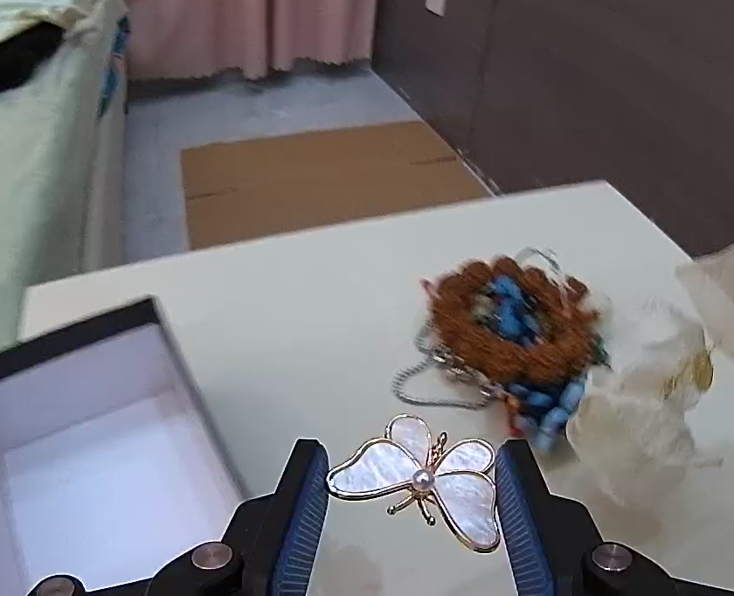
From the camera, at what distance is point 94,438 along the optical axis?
21.9 cm

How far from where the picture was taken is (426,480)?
11.4 cm

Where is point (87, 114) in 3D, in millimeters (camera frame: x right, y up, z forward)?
(-393, 256, 651)

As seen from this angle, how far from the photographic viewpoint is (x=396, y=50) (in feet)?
5.058

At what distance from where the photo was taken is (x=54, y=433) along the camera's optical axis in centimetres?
21.7

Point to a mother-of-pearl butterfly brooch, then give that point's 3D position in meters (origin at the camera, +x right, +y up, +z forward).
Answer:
[427,483], at (0.013, -0.041, 0.114)

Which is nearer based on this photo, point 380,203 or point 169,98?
point 380,203

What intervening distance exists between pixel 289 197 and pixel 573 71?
0.638m

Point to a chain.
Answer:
[458,367]

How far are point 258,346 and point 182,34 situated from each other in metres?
1.481

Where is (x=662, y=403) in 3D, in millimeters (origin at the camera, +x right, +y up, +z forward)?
(98, -35, 158)

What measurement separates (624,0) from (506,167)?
1.598 ft

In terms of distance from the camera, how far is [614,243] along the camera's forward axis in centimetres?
34.9

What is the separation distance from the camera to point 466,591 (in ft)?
0.605

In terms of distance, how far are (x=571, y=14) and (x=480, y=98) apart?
367 mm

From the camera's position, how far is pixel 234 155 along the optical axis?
4.198 feet

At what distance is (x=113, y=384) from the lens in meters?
0.222

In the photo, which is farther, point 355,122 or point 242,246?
point 355,122

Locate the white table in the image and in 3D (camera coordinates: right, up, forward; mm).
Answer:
(316,302), at (-28, -3, 296)

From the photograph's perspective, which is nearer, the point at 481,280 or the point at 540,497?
the point at 540,497
